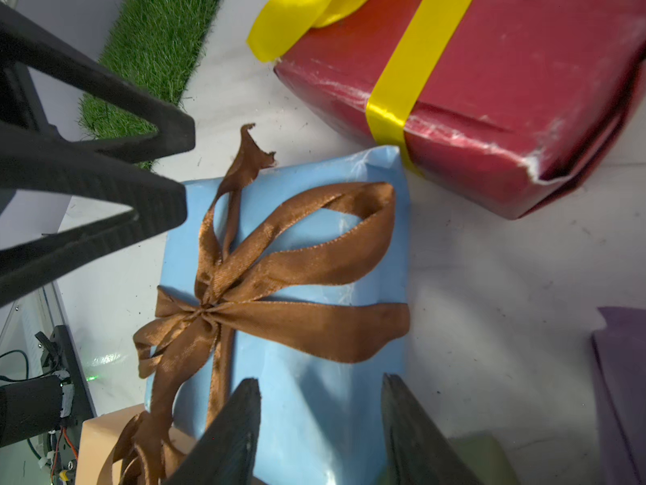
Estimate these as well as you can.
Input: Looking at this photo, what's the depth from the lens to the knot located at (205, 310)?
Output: ~130 millimeters.
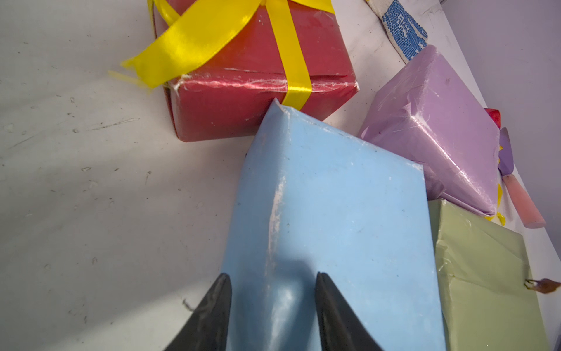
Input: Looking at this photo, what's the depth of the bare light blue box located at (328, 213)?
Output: ~108 millimeters.
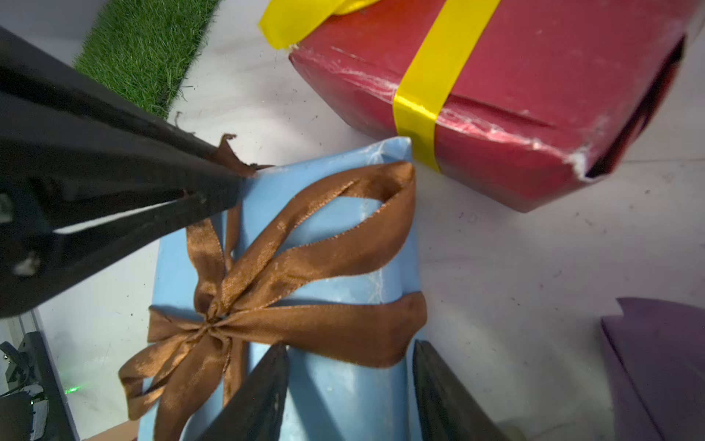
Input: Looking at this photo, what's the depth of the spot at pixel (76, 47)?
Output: ~379 millimeters.
